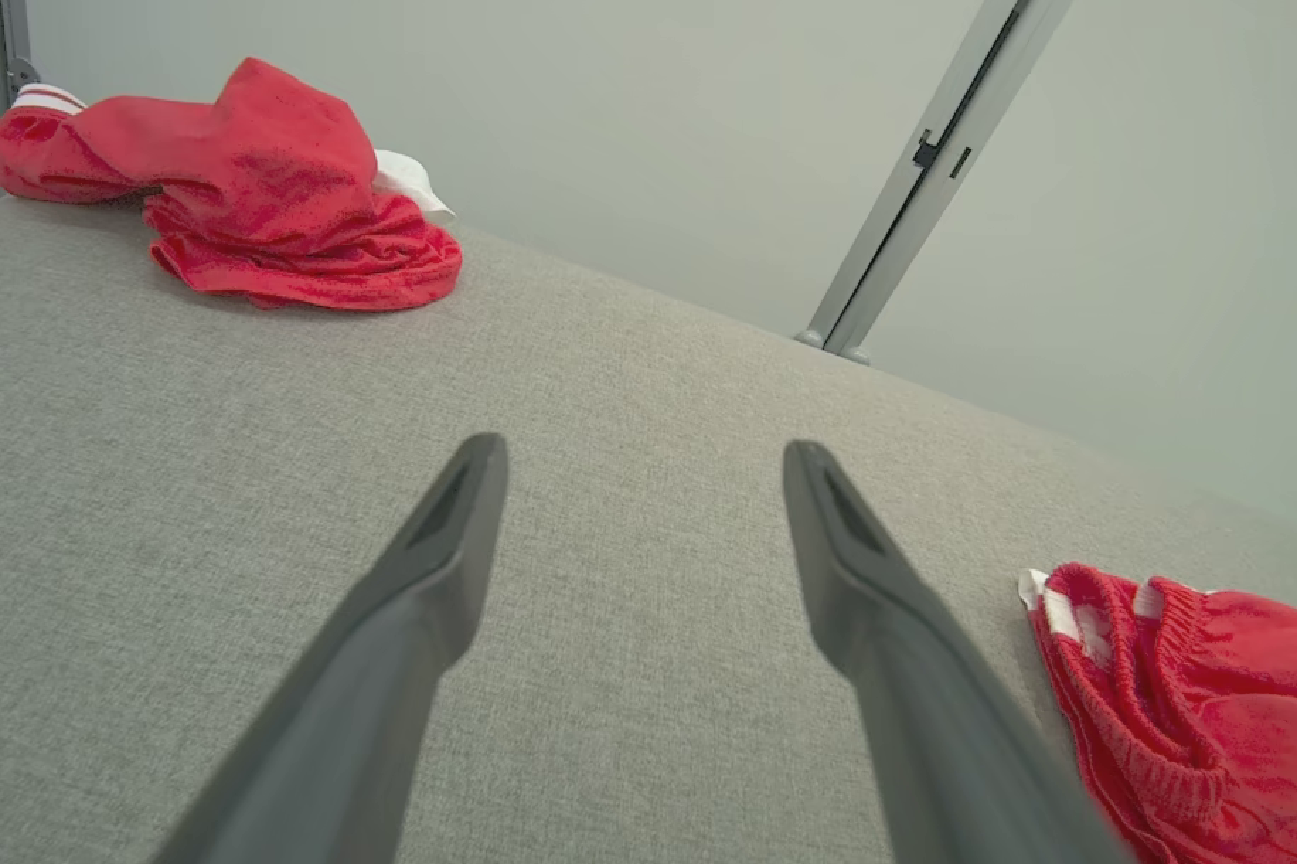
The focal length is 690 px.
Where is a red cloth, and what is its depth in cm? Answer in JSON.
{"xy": [266, 211], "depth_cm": 30.5}
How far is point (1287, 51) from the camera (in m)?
0.663
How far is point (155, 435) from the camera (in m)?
0.249
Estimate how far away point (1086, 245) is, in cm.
79.1
